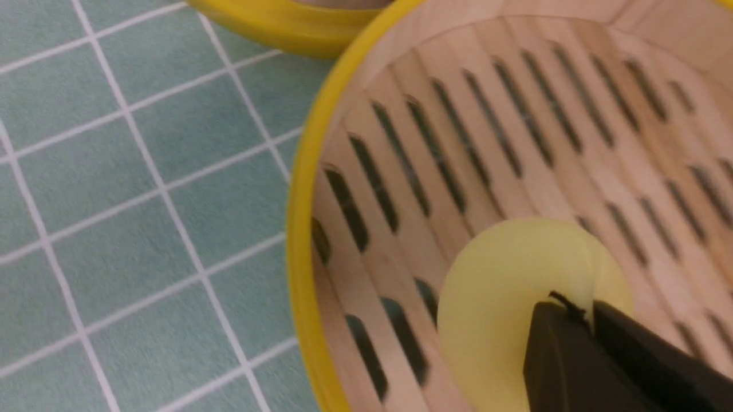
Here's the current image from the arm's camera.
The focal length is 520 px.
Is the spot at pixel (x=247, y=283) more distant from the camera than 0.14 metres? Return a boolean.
true
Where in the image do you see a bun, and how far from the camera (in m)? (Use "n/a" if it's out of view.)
(x=515, y=286), 0.116 metres
